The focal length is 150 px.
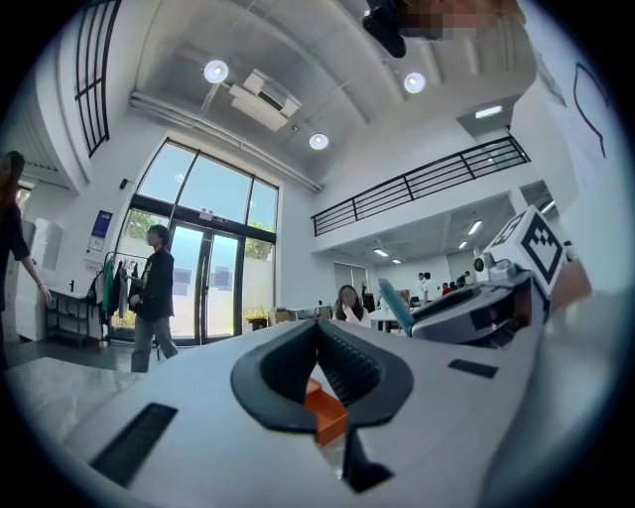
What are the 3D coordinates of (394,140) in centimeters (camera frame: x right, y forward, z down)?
(219.8, 335.2, -309.9)

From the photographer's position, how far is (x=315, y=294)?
4.36 metres

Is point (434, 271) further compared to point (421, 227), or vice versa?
point (434, 271)

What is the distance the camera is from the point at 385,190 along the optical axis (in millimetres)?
3432

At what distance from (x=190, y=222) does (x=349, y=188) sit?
4148mm

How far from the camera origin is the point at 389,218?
3260 mm

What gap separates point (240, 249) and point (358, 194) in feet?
10.97

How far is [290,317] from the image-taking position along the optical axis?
3205mm

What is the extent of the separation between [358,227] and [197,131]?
15.592ft

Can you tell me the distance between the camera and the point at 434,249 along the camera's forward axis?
531.4 centimetres

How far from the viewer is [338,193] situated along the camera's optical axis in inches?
174.25

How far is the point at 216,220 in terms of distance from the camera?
9.646ft

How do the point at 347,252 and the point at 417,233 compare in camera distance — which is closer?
the point at 417,233

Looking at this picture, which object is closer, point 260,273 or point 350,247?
point 260,273

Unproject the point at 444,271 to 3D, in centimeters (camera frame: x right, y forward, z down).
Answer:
(567.7, 542.1, 92.5)

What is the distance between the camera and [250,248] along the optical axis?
353.0cm

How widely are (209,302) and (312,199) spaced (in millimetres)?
4322
